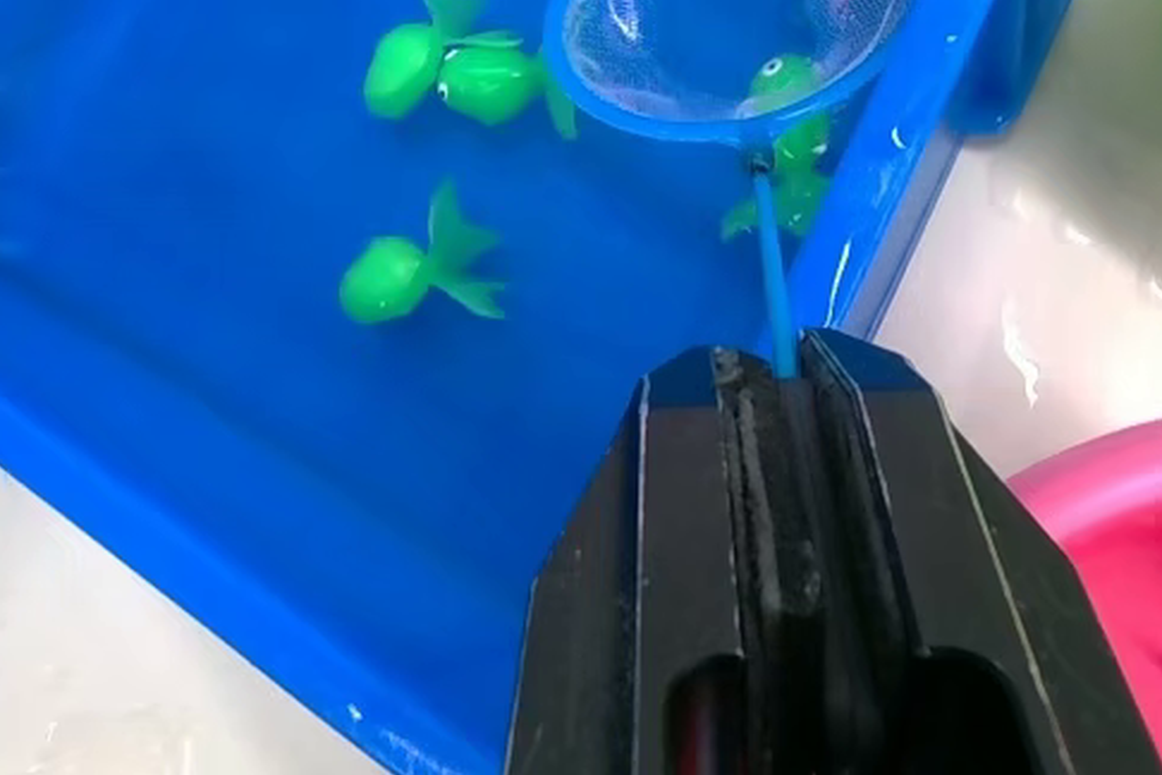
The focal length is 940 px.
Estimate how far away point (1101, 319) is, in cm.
19.5
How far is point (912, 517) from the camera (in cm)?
6.3
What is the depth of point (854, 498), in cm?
6.6
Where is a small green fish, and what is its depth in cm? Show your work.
Position in the image: (486, 84)
Endpoints: (504, 120), (515, 49)
Span in the image = √((515 − 504)² + (120 − 49)²) = 72 px
Actual span ≈ 1.7 cm
Distance = focal length × actual span / span in the image = 940 × 1.7 / 72 = 22.2 cm
